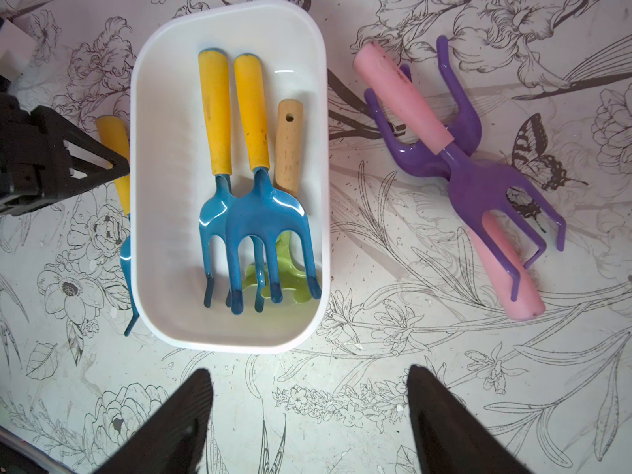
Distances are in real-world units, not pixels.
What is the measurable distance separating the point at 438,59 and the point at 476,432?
253 millimetres

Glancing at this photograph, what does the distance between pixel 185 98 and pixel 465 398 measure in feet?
1.189

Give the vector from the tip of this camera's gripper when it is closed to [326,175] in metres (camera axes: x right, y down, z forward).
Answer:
(0.008, -0.089, 0.088)

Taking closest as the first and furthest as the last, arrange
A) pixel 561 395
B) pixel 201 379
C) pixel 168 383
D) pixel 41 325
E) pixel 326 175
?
pixel 201 379, pixel 326 175, pixel 561 395, pixel 168 383, pixel 41 325

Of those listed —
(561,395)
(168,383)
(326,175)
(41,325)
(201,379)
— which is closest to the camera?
(201,379)

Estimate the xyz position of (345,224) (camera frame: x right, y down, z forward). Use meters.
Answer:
(0.027, -0.011, 0.248)

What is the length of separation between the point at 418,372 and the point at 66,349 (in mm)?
399

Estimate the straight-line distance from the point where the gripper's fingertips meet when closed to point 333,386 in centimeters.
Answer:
17.4

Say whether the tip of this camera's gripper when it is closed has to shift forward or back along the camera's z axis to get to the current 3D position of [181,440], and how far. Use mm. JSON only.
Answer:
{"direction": "back", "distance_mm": 20}

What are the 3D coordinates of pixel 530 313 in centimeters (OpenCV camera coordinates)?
(15.6, 5.1, 19.9)

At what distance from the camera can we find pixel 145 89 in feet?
0.716

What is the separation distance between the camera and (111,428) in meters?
0.295

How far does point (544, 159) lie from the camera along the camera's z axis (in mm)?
219

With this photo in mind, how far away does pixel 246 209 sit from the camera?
22.6 cm

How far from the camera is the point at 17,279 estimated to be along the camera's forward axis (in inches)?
12.60

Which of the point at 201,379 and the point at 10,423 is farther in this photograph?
the point at 10,423

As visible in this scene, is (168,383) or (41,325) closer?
(168,383)

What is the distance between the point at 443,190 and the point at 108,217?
352 mm

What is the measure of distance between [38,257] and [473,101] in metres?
0.496

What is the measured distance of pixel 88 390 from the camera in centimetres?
30.1

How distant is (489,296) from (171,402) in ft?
0.785

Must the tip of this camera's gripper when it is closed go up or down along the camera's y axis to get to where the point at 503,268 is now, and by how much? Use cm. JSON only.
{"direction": "up", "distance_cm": 2.9}

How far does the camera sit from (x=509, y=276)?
0.197m

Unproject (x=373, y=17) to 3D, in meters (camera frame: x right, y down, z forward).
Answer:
(0.053, -0.188, 0.243)

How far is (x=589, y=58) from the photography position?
8.38 inches

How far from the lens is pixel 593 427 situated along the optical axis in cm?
21.4

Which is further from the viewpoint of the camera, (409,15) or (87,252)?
(87,252)
